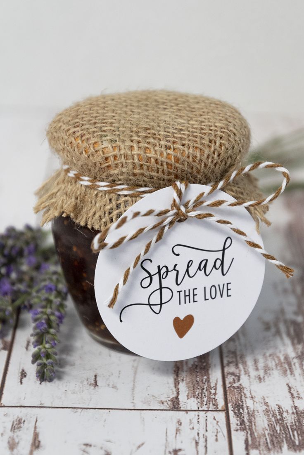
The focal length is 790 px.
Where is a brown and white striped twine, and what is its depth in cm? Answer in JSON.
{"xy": [179, 214], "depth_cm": 23.4}
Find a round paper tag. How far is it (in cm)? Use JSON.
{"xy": [181, 279], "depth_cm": 24.4}
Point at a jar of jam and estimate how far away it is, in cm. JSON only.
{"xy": [135, 162], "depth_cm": 22.8}
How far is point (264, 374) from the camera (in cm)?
26.0
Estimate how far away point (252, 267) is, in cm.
25.1
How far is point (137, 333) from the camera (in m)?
0.245
